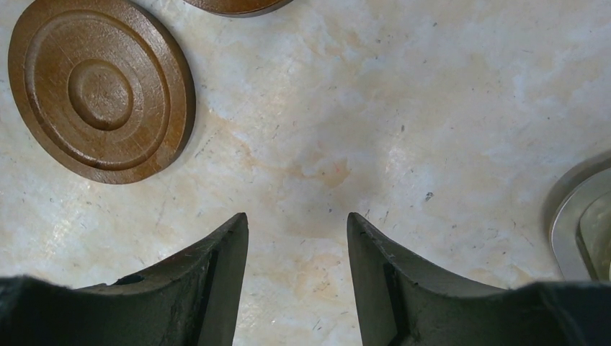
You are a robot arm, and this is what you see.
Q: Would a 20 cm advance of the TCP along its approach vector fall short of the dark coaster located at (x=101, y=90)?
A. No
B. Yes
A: A
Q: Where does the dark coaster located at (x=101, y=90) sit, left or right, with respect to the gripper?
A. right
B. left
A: B
